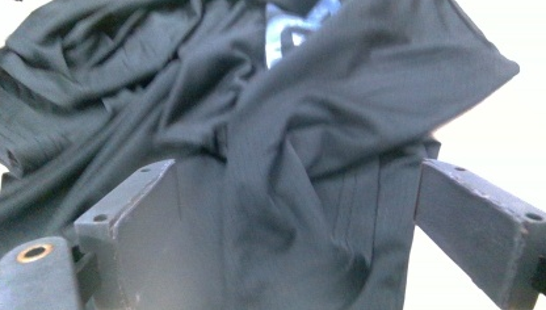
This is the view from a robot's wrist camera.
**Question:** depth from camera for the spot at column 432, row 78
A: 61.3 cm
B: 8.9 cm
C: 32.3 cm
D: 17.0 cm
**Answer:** D

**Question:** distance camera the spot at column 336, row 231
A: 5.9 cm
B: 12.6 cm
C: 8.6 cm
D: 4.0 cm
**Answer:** B

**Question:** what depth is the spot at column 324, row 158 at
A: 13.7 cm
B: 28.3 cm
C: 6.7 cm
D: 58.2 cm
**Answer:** A

